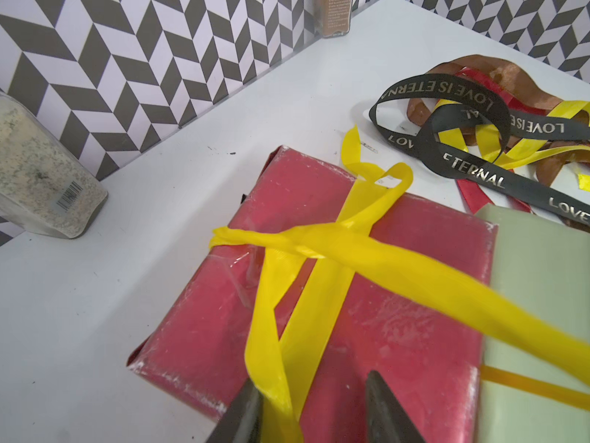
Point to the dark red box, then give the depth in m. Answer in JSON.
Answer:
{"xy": [387, 326], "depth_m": 0.100}

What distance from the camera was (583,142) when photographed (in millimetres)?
255

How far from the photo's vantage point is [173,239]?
213 millimetres

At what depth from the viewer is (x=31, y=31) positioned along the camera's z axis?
178 millimetres

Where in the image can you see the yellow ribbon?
(310, 237)

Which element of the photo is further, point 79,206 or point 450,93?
point 450,93

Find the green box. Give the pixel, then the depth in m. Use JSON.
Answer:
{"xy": [559, 306], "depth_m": 0.127}

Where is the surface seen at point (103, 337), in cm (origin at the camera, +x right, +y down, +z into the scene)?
(-13.8, 7.8, 17.4)

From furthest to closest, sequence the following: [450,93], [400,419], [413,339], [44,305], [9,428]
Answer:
[450,93] → [44,305] → [9,428] → [413,339] → [400,419]

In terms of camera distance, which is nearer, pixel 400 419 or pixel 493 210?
pixel 400 419

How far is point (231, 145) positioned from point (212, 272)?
0.620 ft

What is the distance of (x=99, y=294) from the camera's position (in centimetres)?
18.9

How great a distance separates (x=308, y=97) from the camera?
1.021 ft

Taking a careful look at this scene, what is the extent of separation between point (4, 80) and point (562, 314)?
1.202 ft

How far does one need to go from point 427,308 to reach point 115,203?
10.24 inches

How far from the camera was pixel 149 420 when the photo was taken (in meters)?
0.151

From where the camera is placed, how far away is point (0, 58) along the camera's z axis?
0.171m

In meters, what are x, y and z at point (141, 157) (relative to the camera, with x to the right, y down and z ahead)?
(-0.160, -0.062, 0.260)

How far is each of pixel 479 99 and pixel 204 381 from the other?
0.991 ft

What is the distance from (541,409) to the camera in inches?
4.14
